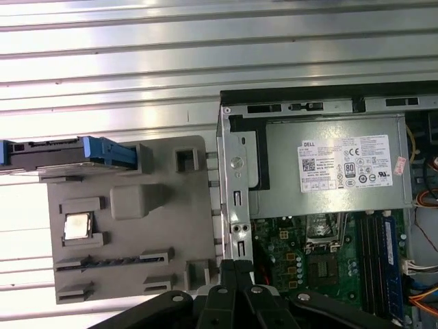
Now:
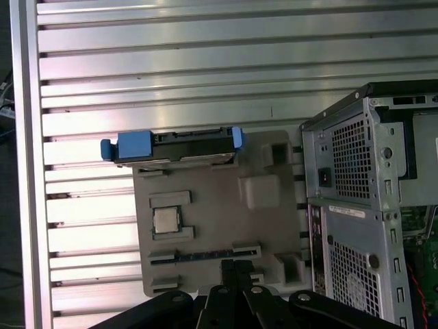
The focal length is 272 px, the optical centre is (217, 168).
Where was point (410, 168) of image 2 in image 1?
[263, 178]
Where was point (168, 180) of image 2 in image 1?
[80, 186]
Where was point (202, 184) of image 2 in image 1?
[114, 190]
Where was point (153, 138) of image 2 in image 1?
[8, 147]
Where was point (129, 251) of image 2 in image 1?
[45, 257]
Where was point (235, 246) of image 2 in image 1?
[144, 253]
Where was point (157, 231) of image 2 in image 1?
[66, 237]
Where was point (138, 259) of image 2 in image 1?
[52, 265]
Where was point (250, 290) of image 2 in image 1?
on the gripper
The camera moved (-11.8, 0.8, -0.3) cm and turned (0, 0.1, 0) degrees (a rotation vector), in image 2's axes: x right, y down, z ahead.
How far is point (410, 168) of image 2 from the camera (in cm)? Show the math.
In image 1: (263, 178)
Lens distortion: small
Without the rotation = (263, 178) rotated by (0, -0.1, 0) degrees = (263, 178)
Parallax in x = 263 - 410 = -147 px
Pixels from centre = 263 - 217 = 46 px
Depth = (focal length × move right - pixels from centre × move ahead) / parallax = (272 × (-11.8) - 46 × (-0.3)) / (-147) = (-3209.6 - (-13.8)) / (-147) = -3195.8 / (-147) = 21.7 cm
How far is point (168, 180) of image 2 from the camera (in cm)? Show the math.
In image 1: (80, 186)
Lens distortion: small
Without the rotation = (80, 186) rotated by (0, -0.1, 0) degrees = (79, 186)
Parallax in x = 79 - 168 = -89 px
Pixels from centre = 79 - 217 = -138 px
Depth = (focal length × move right - pixels from centre × move ahead) / parallax = (272 × (-11.8) - (-138) × (-0.3)) / (-89) = (-3209.6 - 41.4) / (-89) = -3251 / (-89) = 36.5 cm
